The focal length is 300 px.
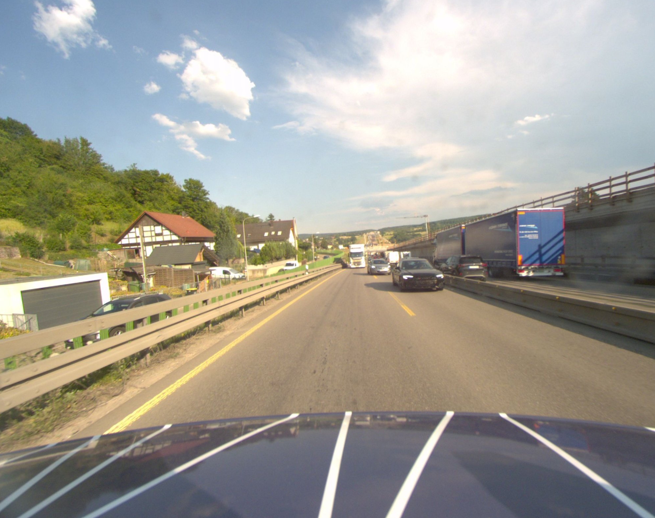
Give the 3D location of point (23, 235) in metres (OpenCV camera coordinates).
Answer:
(-29.77, -2.29, 32.18)

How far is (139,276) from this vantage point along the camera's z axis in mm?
25966

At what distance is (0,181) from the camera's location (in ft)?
149

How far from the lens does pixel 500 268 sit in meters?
17.6

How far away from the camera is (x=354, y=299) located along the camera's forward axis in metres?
11.8

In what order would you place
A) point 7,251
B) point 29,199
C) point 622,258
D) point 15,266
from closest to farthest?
point 622,258 < point 15,266 < point 7,251 < point 29,199

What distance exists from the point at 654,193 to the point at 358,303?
16750mm

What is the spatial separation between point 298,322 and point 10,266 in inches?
1267

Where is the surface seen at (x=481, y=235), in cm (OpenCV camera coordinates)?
(1082, -164, 2015)

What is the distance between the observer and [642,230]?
15842mm

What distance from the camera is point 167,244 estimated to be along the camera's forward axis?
150 feet

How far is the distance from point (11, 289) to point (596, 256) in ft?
108

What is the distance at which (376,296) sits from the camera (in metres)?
12.4

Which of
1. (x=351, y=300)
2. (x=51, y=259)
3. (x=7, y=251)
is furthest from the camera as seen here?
(x=51, y=259)

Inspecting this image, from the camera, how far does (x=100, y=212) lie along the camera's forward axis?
186ft

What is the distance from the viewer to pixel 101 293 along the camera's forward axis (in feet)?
62.9

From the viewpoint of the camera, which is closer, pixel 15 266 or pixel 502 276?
pixel 502 276

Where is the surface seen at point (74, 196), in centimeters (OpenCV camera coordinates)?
(-4331, -1066, 5565)

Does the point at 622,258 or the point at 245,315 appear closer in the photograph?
the point at 245,315

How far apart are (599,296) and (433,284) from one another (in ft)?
20.0

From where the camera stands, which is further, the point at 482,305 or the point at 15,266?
the point at 15,266

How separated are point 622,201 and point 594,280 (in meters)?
4.91

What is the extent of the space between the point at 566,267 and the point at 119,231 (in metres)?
62.6
